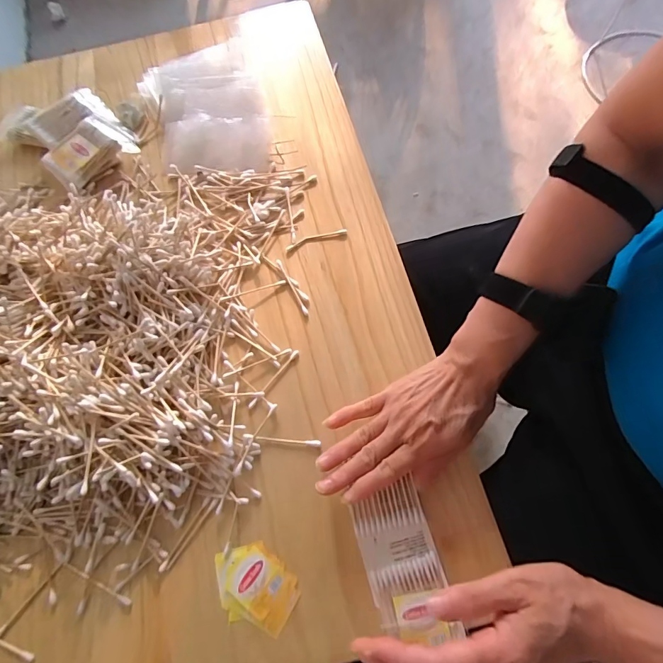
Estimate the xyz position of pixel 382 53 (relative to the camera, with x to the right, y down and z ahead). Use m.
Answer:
(0.143, -0.785, 1.179)

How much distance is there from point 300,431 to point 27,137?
0.49 m

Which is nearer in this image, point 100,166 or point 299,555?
point 299,555

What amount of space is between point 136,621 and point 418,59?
4.457 ft

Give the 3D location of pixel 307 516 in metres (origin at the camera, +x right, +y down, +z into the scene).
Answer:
(-0.021, 0.163, 0.369)

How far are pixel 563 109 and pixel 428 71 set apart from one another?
0.37m

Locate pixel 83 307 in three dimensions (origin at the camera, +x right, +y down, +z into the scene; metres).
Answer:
(-0.236, -0.023, 0.398)

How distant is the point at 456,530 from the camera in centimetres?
36.7

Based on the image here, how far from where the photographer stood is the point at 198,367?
40.6 centimetres

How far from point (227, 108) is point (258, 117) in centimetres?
3.8

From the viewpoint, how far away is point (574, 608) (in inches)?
10.10

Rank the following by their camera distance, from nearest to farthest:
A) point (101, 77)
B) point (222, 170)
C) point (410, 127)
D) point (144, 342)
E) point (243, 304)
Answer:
point (144, 342) < point (243, 304) < point (222, 170) < point (101, 77) < point (410, 127)

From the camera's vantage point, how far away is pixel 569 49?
115.0cm

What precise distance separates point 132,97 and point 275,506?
520mm

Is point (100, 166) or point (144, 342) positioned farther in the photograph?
point (100, 166)

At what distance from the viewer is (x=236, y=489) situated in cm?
37.7

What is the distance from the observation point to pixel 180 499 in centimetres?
36.9

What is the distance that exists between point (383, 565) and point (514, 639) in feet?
0.41

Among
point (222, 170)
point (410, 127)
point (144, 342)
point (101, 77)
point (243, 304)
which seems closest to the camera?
point (144, 342)

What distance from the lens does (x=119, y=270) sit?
401 millimetres

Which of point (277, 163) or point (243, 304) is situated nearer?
point (243, 304)

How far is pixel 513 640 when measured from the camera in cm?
24.7

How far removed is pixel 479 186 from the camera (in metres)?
1.04
